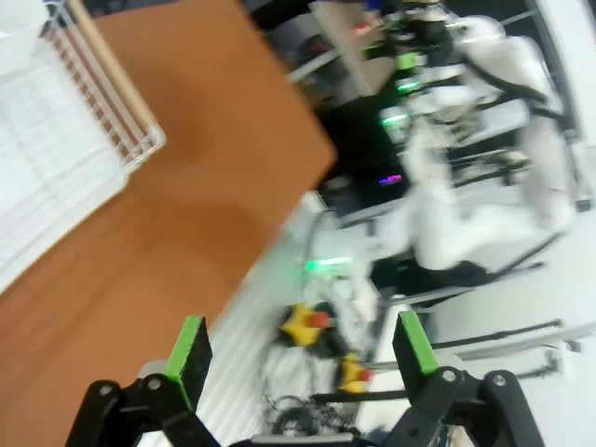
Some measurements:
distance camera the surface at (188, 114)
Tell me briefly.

Roughly 23.6 inches from the viewpoint.

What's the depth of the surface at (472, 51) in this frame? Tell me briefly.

21.9 inches from the camera.

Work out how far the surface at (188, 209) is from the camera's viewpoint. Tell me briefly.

Approximately 21.8 inches.

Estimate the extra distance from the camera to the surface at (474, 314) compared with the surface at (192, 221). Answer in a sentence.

It's 66.5 inches deeper.

